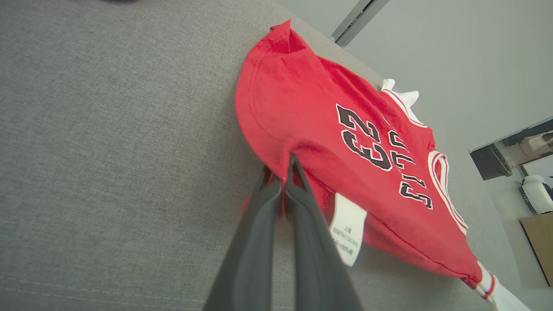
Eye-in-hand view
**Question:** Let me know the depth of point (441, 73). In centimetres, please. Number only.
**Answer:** 86.1

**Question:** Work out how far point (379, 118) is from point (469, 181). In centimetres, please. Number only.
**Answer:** 34.9

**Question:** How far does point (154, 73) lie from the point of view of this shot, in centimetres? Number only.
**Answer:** 19.3

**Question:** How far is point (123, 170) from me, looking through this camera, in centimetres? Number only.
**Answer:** 15.4

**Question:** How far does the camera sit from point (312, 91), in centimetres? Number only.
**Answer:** 28.9

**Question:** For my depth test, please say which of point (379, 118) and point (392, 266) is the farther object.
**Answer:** point (379, 118)

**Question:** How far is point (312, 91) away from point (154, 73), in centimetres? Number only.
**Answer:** 18.8

